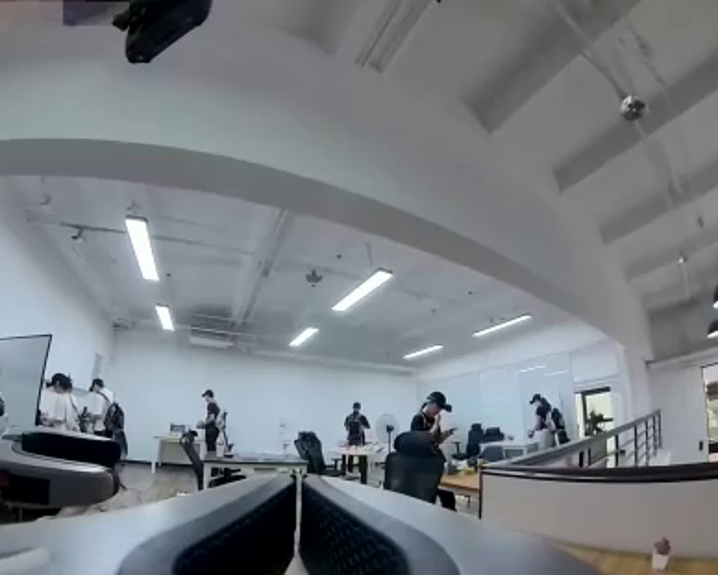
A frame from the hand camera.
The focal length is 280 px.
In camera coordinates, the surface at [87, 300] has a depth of 360 cm.
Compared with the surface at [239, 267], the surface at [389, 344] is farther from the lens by 290 cm.
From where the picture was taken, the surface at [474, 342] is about 683 cm away.
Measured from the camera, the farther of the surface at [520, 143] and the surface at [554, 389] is the surface at [554, 389].
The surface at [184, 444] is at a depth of 245 cm.
